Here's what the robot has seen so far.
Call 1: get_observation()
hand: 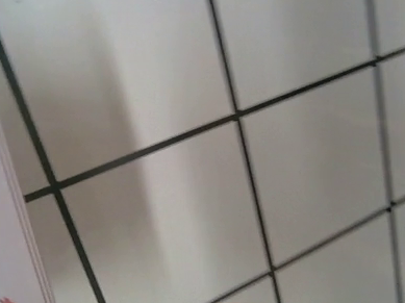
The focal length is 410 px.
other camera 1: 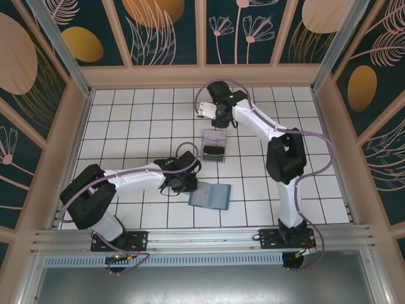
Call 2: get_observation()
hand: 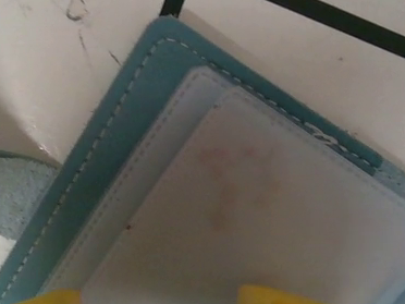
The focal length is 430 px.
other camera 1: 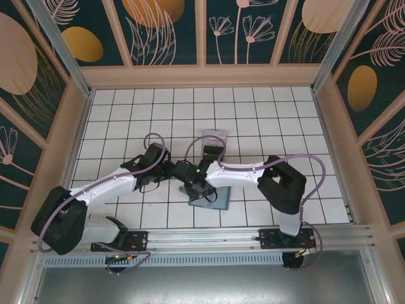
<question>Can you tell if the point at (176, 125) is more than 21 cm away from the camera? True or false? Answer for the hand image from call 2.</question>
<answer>False</answer>
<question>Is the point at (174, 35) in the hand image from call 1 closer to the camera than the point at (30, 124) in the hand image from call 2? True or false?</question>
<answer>False</answer>
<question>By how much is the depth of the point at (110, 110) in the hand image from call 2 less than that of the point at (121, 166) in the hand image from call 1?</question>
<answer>10.4 cm</answer>
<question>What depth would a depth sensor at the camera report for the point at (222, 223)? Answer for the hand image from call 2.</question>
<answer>9.8 cm</answer>
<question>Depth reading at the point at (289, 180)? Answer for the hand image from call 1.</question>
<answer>24.4 cm</answer>
